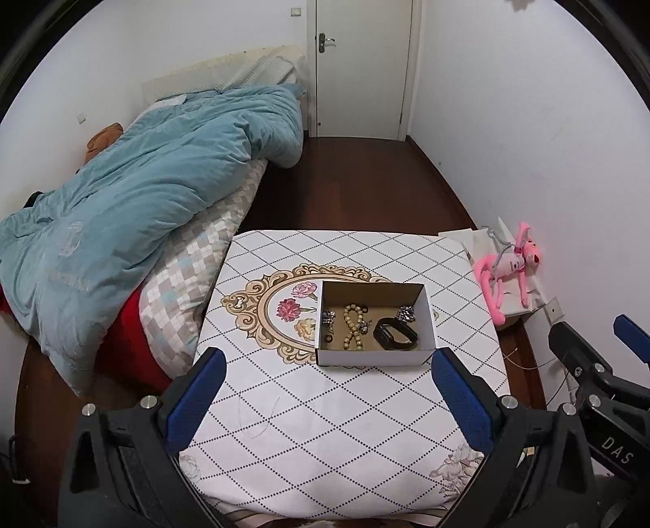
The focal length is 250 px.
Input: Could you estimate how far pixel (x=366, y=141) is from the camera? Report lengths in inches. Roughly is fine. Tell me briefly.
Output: Seen from the camera, pixel (x=366, y=141) lies at a depth of 82 in.
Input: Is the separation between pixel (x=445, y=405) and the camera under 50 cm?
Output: Yep.
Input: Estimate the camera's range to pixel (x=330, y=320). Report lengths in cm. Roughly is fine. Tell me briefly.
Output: Pixel (x=330, y=320) appears at a camera distance of 43 cm.
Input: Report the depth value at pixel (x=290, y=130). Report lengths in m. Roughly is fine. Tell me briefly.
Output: The z-distance from the camera to pixel (x=290, y=130) is 1.07 m.
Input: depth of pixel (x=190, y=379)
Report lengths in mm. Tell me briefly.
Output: Pixel (x=190, y=379) lies at roughly 79 mm from the camera.
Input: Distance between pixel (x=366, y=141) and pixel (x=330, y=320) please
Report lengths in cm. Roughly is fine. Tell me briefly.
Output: The Euclidean distance from pixel (x=366, y=141) to pixel (x=330, y=320) measures 217 cm.
